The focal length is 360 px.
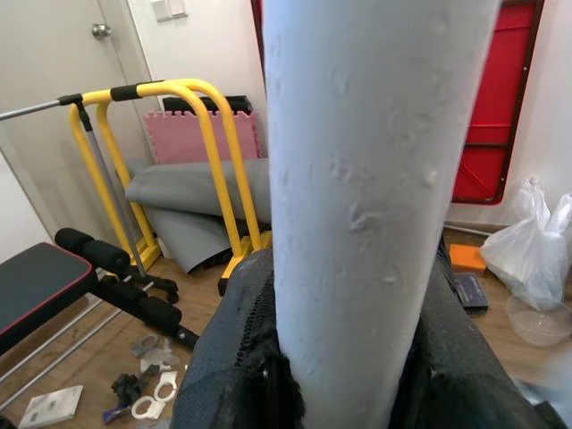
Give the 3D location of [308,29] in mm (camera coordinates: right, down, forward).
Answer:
(3, -24, 49)

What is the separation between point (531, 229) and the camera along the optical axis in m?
1.06

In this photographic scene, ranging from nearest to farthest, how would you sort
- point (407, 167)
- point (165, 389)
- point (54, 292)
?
point (407, 167) → point (54, 292) → point (165, 389)

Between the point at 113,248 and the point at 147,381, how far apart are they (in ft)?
1.38

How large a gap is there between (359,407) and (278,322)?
20 millimetres

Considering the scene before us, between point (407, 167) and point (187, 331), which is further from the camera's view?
point (187, 331)

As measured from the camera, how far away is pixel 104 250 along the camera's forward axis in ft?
2.73

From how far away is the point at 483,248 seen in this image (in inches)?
45.41

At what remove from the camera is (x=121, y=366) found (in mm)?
1077

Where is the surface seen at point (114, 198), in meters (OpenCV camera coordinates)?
(-0.626, -0.041, 1.324)

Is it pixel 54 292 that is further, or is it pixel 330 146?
pixel 54 292

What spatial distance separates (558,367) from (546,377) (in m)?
0.04

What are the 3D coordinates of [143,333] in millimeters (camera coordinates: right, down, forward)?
(-465, 402, 1180)

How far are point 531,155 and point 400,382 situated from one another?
128.0cm

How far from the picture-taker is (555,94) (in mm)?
1006

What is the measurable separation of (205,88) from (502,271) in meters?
1.05

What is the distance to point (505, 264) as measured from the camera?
3.574ft

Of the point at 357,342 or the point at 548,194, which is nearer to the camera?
the point at 357,342

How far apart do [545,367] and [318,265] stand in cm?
110.7

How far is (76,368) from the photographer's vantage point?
42.87 inches

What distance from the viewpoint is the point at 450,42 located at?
0.05 metres

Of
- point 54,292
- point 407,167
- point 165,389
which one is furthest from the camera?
point 165,389

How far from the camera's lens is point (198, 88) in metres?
1.10
